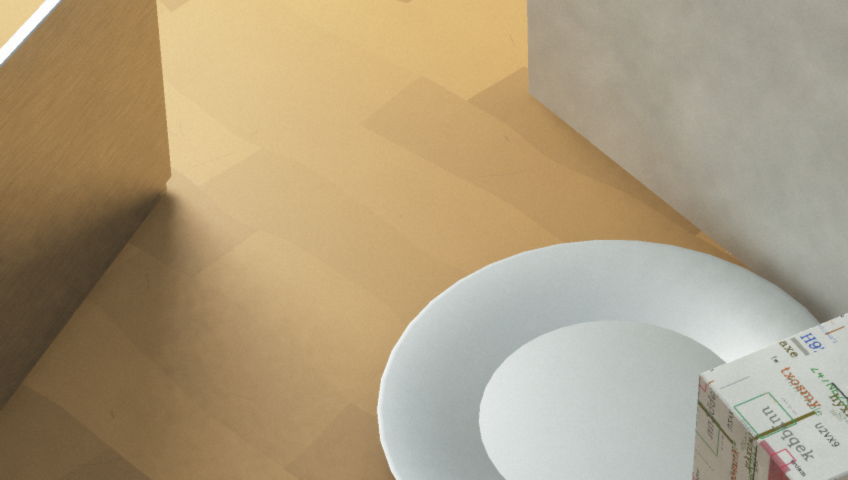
Q: How far away does pixel (835, 86) sit from the point where this was shot? No need to be exact. Tell me briefly.
A: Close to 37 inches.
Q: depth from camera for pixel (62, 328)
No need to be exact. Answer in a sentence.
A: It's about 42 inches away.
Q: Has pixel (429, 355) got more than 32 inches of space between it and the camera?
A: yes
Q: how far pixel (749, 318) from pixel (831, 460)
No need to be exact. Answer in a sentence.
A: My estimate is 14 inches.
Q: So how much further back is pixel (749, 318) than pixel (831, 460), then? No need to be exact. Tell me briefly.
A: About 13 inches.
